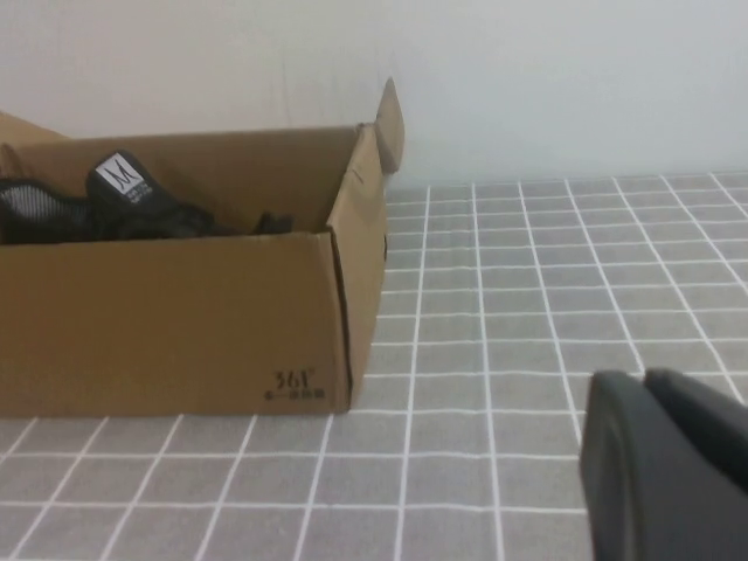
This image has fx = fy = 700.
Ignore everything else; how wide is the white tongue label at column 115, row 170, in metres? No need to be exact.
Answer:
Looks like 0.03 metres.
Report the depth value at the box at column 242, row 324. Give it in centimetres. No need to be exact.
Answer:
Approximately 41 centimetres.
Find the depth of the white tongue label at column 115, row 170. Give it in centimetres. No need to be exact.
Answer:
53 centimetres from the camera.
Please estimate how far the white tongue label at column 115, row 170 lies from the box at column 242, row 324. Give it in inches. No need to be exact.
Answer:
Roughly 8 inches.
